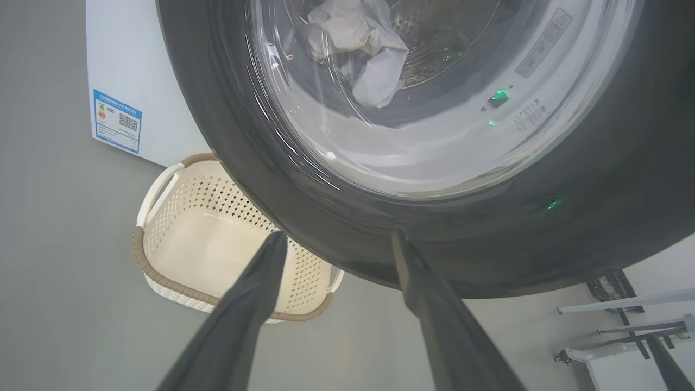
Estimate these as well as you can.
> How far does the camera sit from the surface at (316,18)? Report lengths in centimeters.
34.6 cm
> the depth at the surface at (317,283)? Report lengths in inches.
17.5 in
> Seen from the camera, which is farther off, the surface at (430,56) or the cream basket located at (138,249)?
the surface at (430,56)
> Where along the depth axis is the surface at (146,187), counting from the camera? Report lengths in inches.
17.9 in
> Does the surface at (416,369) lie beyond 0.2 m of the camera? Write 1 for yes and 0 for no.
1
